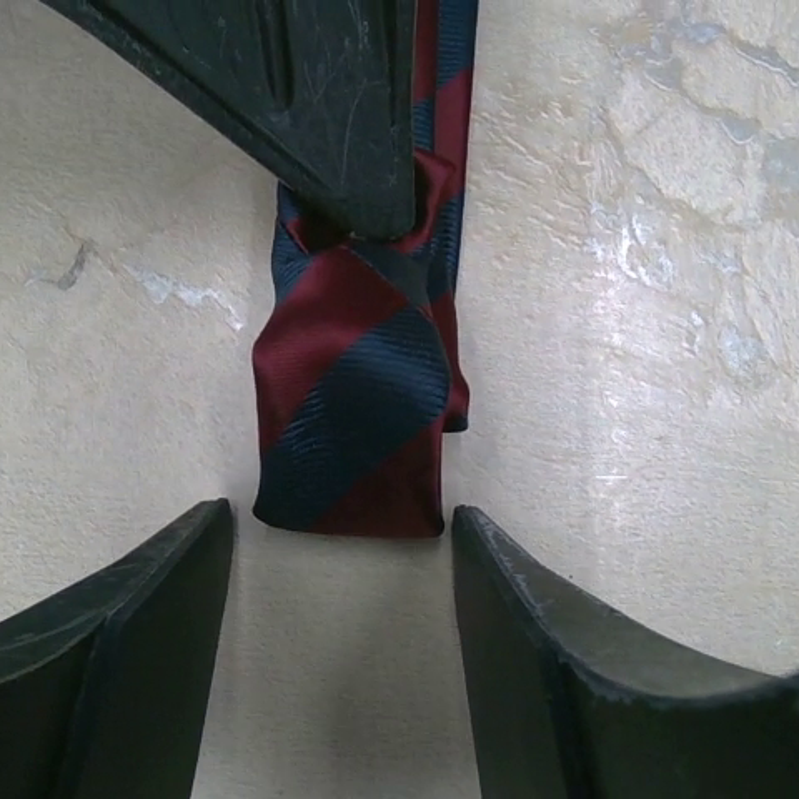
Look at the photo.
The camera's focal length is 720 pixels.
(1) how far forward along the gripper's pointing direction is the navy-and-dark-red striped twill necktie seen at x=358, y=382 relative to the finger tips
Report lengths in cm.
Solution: 0.6
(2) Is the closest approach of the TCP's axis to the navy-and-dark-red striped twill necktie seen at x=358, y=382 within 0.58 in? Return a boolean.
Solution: false
